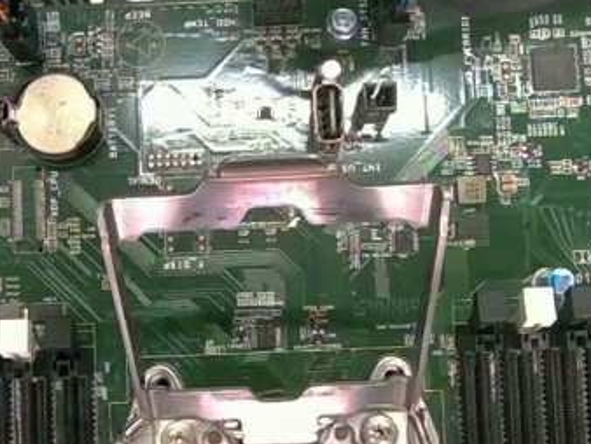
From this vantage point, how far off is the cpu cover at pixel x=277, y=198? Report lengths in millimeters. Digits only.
171
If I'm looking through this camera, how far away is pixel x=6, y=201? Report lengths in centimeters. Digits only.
16.8
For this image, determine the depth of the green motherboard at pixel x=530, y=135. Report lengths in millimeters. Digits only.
178
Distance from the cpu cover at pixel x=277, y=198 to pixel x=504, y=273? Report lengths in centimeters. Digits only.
5.8
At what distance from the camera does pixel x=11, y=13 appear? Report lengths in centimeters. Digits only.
16.0
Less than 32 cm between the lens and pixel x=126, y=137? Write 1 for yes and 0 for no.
1
